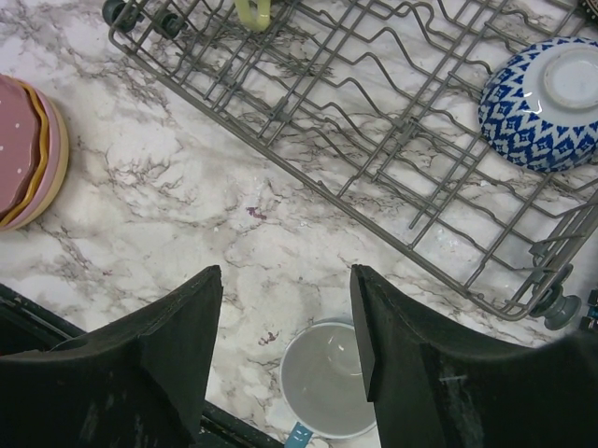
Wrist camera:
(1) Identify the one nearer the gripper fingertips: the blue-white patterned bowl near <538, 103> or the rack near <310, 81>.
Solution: blue-white patterned bowl
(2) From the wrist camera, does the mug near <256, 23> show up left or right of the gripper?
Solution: left
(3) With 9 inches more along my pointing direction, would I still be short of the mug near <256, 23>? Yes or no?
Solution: Yes
